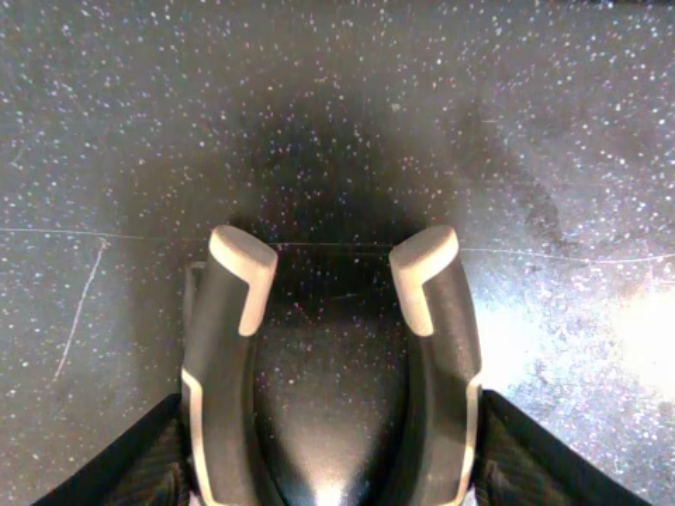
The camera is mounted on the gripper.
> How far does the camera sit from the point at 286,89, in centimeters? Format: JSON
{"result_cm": 8.5}
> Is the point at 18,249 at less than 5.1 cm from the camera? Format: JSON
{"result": false}
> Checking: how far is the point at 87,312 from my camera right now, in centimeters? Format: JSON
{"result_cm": 9.0}
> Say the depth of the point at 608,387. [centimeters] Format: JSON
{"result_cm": 10.4}
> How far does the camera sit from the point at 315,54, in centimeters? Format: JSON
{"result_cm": 8.4}
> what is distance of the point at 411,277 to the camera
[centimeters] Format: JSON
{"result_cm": 8.1}
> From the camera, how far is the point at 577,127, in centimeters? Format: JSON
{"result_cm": 9.2}
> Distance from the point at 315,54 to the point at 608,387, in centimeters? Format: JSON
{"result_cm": 9.5}
